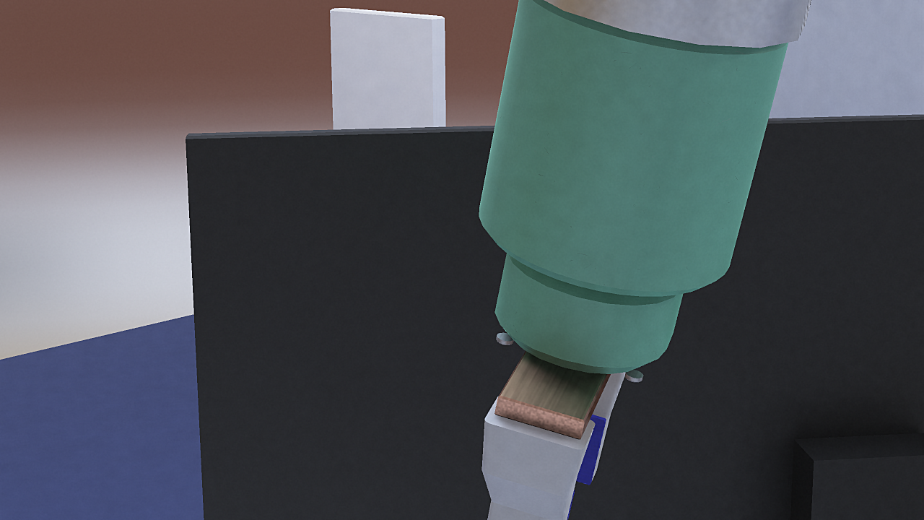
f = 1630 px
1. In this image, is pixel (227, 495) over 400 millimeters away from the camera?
yep
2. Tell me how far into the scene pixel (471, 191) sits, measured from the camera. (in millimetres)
626
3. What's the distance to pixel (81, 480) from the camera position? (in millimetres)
3901
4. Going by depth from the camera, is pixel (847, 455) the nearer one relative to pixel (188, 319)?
yep
